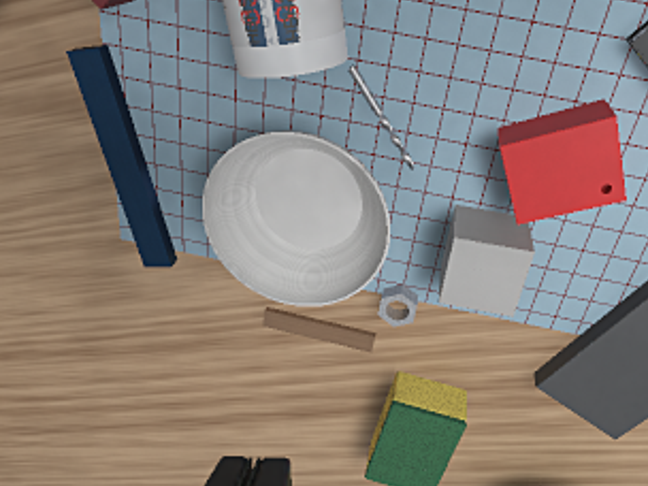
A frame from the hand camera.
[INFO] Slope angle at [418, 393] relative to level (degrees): 90
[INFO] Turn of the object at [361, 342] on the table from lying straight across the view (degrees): 8
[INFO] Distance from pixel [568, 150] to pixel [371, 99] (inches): 4.6
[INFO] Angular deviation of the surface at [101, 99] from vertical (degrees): 89
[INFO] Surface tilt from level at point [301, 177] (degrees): 0
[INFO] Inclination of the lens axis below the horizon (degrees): 59
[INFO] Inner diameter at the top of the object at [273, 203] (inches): 4.5
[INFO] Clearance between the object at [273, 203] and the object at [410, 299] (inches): 1.4
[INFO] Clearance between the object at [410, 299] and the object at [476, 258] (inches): 1.2
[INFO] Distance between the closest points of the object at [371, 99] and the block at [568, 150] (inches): 2.1
